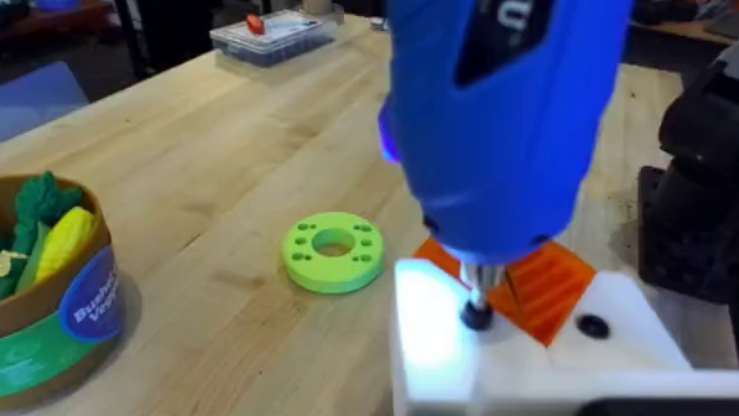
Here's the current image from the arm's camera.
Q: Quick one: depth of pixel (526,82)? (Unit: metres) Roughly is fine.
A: 0.10 m.
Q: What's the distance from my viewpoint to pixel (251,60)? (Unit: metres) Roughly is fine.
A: 0.76 m.
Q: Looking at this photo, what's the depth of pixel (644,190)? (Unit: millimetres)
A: 491 mm.
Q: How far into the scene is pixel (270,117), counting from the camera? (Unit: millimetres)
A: 616 mm.
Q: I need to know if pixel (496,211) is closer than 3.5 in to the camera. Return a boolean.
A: False
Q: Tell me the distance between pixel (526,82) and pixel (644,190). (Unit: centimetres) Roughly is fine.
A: 47 cm.
